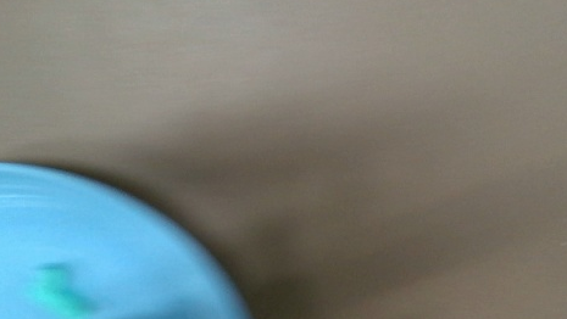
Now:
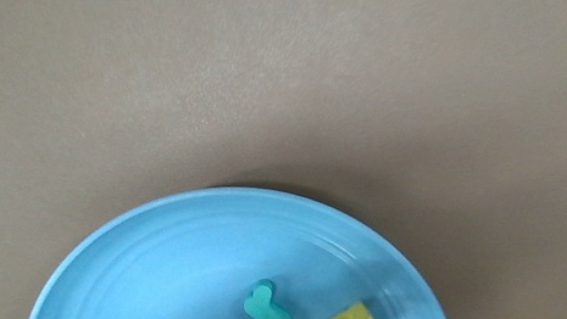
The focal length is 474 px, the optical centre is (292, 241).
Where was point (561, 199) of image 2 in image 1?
[357, 185]
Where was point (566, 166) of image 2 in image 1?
[360, 151]
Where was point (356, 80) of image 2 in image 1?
[134, 54]
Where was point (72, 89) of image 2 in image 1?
out of view
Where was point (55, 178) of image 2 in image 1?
out of view
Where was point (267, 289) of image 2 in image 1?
[46, 274]
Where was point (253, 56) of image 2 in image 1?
[15, 21]
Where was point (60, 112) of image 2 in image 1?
out of view
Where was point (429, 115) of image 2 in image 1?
[215, 93]
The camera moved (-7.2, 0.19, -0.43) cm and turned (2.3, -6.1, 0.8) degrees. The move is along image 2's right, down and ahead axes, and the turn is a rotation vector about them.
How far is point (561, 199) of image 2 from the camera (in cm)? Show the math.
Match in image 1: (357, 185)
Lens distortion: small
Corrected for the turn = (357, 185) rotated by (-2.3, 6.1, -0.8) degrees = (408, 202)
Shift in x = 408 - 561 = -153 px
Pixels from centre = 408 - 292 = 116 px
Depth = (focal length × move right - pixels from centre × move ahead) / shift = (474 × (-7.2) - 116 × (-0.43)) / (-153) = (-3412.8 - (-49.88)) / (-153) = -3362.92 / (-153) = 22.0 cm
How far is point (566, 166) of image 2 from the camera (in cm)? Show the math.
Match in image 1: (360, 151)
Lens distortion: small
Corrected for the turn = (360, 151) rotated by (-2.3, 6.1, -0.8) degrees = (411, 168)
Shift in x = 411 - 566 = -155 px
Pixels from centre = 411 - 292 = 119 px
Depth = (focal length × move right - pixels from centre × move ahead) / shift = (474 × (-7.2) - 119 × (-0.43)) / (-155) = (-3412.8 - (-51.17)) / (-155) = -3361.63 / (-155) = 21.7 cm
